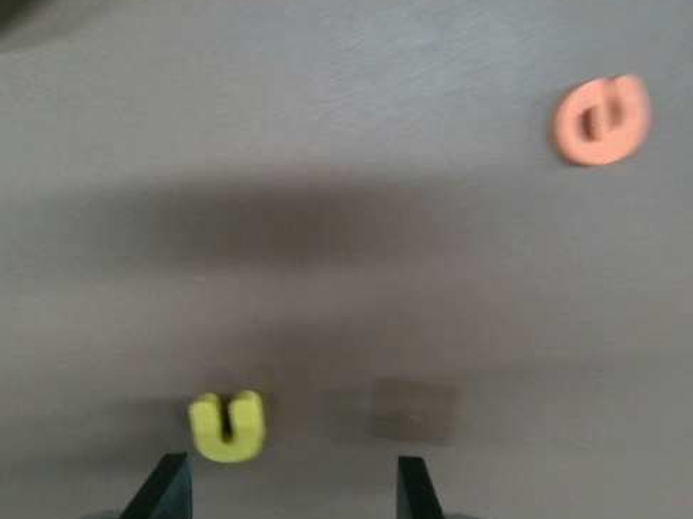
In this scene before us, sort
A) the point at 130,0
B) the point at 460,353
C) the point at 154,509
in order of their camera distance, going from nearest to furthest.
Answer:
the point at 154,509 < the point at 130,0 < the point at 460,353

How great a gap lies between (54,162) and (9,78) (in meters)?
0.029

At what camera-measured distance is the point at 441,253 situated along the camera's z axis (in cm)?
18.4

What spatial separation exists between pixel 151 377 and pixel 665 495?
19.4 centimetres

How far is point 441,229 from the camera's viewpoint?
0.599 ft

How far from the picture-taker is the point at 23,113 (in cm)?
17.6

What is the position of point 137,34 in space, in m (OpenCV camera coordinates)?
(-0.065, -0.070, 0.171)

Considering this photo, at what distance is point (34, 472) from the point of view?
204 mm

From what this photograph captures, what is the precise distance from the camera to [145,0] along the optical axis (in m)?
0.169

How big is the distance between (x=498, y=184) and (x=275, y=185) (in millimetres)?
72

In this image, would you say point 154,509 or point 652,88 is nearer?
point 154,509

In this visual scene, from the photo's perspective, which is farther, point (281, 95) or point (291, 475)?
point (291, 475)

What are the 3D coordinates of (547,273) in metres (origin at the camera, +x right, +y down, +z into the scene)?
(0.067, 0.005, 0.185)

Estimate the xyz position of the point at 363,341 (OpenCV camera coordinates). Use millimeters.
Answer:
(6, 29, 191)

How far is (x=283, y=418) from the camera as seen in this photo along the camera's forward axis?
0.649ft

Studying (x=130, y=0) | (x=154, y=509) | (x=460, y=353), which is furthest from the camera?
(x=460, y=353)

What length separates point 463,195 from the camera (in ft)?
0.591

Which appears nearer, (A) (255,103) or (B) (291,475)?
(A) (255,103)

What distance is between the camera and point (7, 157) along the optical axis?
17.9 cm

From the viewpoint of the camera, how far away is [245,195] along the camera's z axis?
0.594ft

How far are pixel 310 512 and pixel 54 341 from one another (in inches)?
4.48

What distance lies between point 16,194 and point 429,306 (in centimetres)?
14.4

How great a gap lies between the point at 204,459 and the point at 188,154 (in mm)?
112
